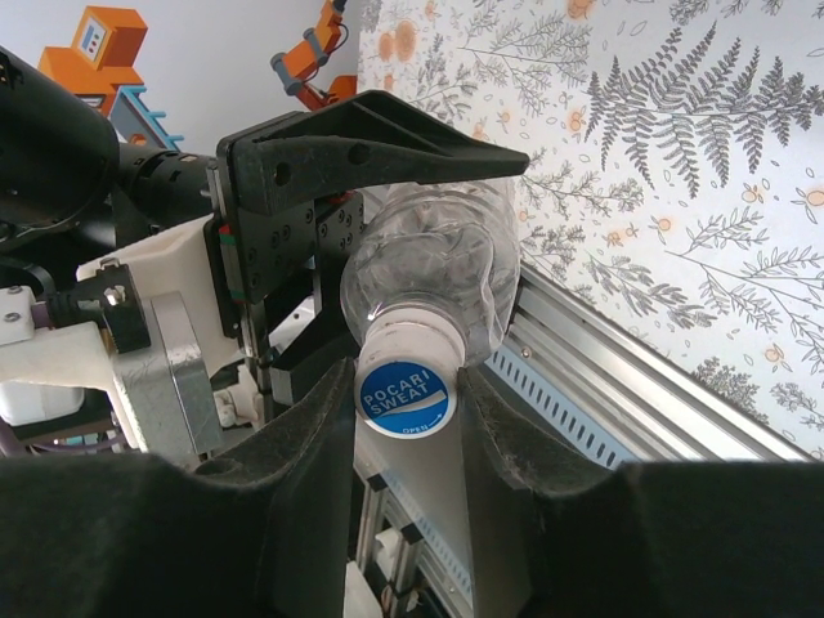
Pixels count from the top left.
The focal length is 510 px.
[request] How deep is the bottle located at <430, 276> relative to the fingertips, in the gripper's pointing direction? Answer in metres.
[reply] 0.035 metres
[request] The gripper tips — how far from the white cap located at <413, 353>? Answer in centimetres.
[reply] 1.8 centimetres
